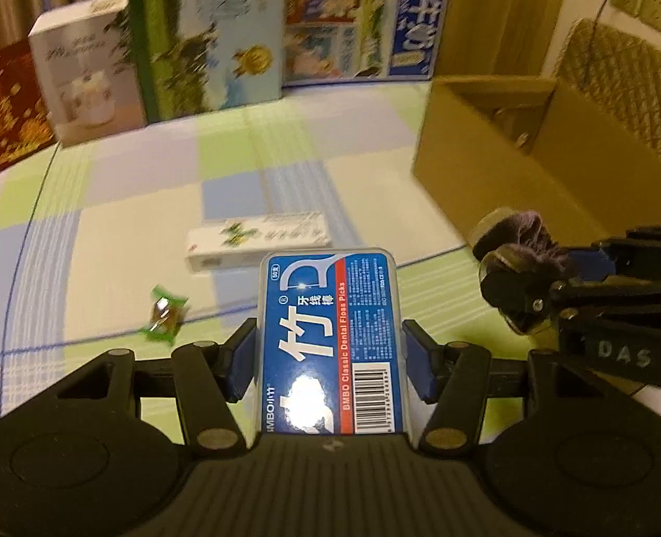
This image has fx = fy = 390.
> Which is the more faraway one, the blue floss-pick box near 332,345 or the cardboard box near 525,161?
cardboard box
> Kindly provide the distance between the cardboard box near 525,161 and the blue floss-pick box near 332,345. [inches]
8.9
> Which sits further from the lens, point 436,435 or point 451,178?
point 451,178
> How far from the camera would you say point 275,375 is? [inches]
5.1
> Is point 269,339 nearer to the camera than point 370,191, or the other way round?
point 269,339
